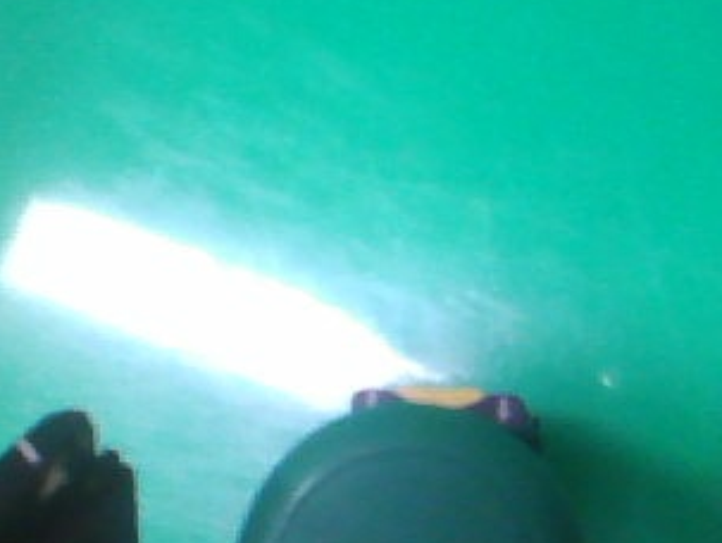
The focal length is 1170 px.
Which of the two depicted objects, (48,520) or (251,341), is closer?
(48,520)

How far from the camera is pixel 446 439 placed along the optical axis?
128 millimetres

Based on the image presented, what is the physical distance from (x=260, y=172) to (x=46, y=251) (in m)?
0.040

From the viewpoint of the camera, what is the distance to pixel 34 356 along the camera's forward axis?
209 millimetres

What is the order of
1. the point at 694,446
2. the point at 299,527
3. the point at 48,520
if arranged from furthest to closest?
the point at 694,446 > the point at 299,527 > the point at 48,520

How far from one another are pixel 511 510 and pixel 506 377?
7.7 cm

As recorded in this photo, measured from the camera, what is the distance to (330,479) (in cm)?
12.9

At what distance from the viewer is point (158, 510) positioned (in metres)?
0.205

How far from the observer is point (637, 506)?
0.197 m

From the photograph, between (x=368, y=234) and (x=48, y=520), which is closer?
(x=48, y=520)

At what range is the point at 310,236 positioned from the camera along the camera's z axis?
0.207 m

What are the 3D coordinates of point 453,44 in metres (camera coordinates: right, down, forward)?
(0.017, -0.041, 0.208)

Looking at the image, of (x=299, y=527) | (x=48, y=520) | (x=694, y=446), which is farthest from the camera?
(x=694, y=446)

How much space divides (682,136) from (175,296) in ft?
0.306

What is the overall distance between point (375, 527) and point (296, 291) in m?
0.084

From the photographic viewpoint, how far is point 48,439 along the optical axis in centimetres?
10.7

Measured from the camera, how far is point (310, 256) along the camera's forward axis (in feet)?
0.679

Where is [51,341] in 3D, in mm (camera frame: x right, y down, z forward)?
(-54, 12, 209)

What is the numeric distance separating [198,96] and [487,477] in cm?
11.0

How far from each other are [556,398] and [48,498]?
11.7cm

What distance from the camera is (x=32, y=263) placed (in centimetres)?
21.1

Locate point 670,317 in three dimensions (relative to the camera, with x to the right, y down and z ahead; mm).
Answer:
(53, 8, 200)

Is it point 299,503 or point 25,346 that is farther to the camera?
point 25,346
